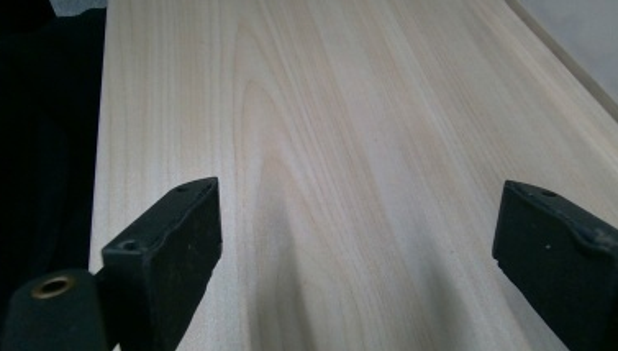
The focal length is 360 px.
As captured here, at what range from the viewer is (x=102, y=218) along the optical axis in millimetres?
135

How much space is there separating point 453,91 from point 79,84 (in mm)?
247

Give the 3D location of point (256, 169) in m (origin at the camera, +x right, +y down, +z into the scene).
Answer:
(-0.021, -0.002, 0.143)

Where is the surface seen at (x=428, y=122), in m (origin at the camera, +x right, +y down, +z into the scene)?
(0.051, -0.023, 0.149)

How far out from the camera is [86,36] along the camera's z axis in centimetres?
27.6

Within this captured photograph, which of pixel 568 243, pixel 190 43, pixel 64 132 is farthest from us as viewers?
pixel 64 132

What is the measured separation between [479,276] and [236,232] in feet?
0.280

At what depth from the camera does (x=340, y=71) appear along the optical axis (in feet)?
0.545

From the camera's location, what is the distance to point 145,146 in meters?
0.151

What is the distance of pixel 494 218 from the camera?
127mm

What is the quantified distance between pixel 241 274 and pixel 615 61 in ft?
0.539

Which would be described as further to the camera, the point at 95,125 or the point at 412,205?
the point at 95,125

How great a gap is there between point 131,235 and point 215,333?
0.061 metres

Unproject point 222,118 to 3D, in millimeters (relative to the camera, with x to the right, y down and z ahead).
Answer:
(-38, -25, 156)

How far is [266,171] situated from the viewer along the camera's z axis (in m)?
0.142

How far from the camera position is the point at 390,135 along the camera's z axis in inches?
5.79

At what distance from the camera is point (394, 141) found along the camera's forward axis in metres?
0.145

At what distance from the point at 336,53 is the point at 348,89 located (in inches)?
0.94

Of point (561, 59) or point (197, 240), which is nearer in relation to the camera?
point (197, 240)

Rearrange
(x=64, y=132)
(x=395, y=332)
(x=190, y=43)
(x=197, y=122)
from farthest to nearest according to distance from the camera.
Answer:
1. (x=64, y=132)
2. (x=190, y=43)
3. (x=197, y=122)
4. (x=395, y=332)

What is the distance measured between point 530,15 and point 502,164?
90 mm

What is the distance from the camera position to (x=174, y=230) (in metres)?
0.070
